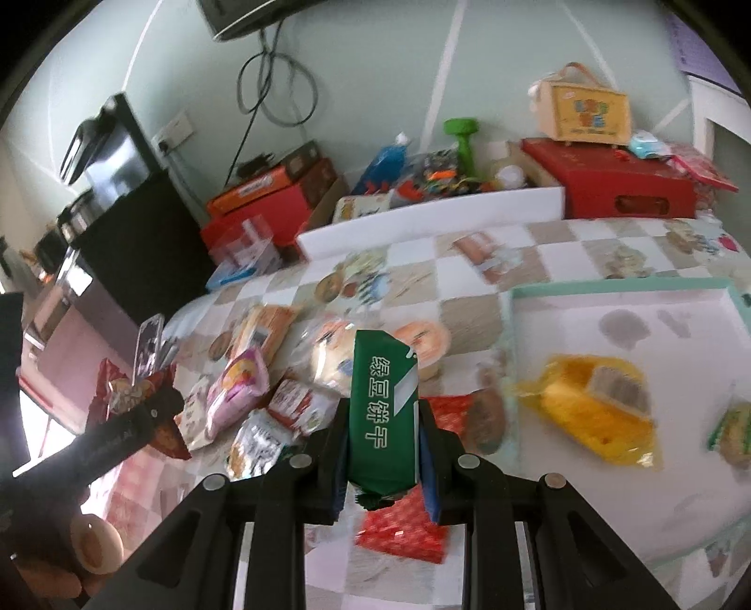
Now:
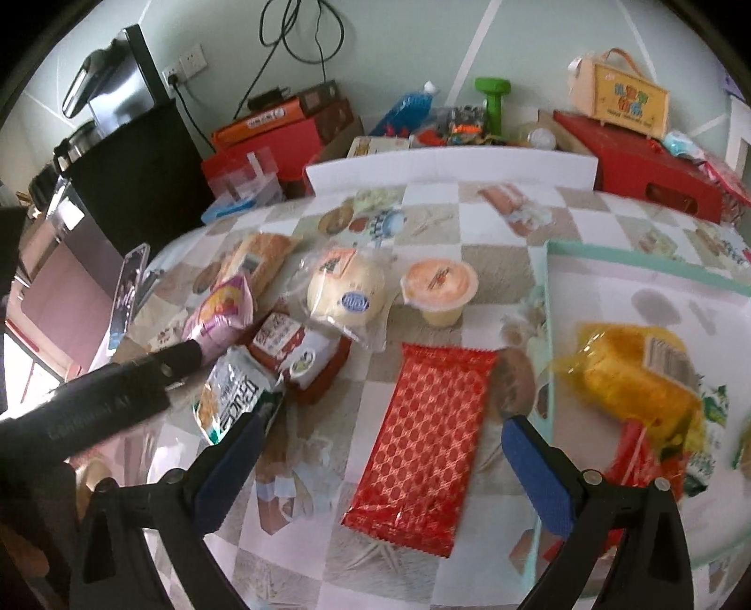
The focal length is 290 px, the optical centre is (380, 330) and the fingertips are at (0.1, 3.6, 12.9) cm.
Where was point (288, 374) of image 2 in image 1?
[303, 430]
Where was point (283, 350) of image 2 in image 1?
[296, 411]
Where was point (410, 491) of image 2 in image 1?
[408, 513]
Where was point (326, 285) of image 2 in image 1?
[326, 354]
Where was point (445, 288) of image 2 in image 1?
[422, 348]
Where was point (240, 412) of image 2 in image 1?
[266, 463]
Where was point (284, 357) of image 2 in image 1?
[297, 417]
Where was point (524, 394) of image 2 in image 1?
[498, 427]
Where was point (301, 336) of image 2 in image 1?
[309, 398]
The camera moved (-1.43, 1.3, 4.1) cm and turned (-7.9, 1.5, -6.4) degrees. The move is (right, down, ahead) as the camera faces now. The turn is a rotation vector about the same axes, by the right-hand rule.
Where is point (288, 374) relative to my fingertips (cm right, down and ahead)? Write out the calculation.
Match in image 1: (303, 430)
Lens distortion: small
Corrected for the turn = (303, 430) rotated by (7.9, -1.5, 6.4) degrees = (289, 378)
Shift in y = 378 − 374 = 4 px, too small to triangulate
Depth by eye ≈ 16.9 cm
Right of the camera ≈ -5.6 cm
Down from the camera ≈ 2.7 cm
Offset = (right, down, depth) − fingertips = (-5.6, 2.7, 16.9) − (0.1, 3.6, 12.9) = (-5.7, -0.9, 4.0) cm
Between the fingers? no
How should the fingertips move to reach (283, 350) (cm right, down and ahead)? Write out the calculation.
Match in image 1: (296, 411)
Lens distortion: too large to triangulate
Depth by eye ≈ 18.3 cm
Right of the camera ≈ -6.4 cm
Down from the camera ≈ 1.3 cm
Offset = (right, down, depth) − fingertips = (-6.4, 1.3, 18.3) − (0.1, 3.6, 12.9) = (-6.5, -2.3, 5.4) cm
Between the fingers? no
